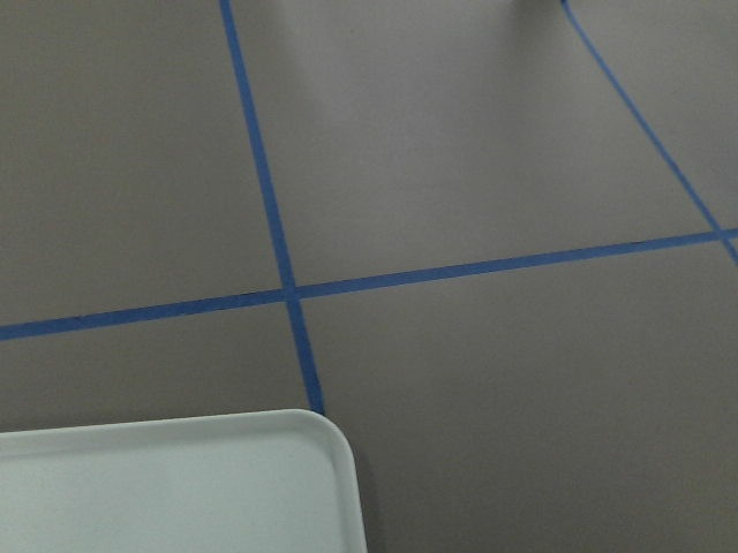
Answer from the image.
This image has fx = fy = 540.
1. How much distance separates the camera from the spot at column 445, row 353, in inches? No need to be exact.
Close to 15in.
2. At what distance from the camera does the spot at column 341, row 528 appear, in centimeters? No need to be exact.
Roughly 31cm.
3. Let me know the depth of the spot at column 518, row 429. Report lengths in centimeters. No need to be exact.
Roughly 37cm.
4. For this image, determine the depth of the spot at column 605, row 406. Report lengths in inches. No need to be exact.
Around 16in.
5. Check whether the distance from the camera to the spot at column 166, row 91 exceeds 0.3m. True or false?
True.
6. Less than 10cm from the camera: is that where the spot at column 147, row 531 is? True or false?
False.
